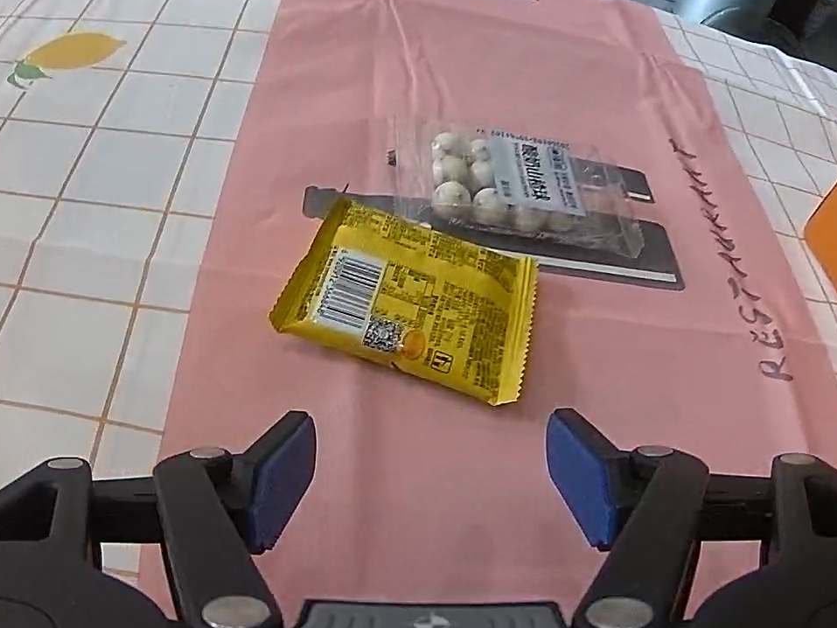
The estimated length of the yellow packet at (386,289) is 8.6 centimetres.
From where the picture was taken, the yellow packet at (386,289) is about 22.5 centimetres away.
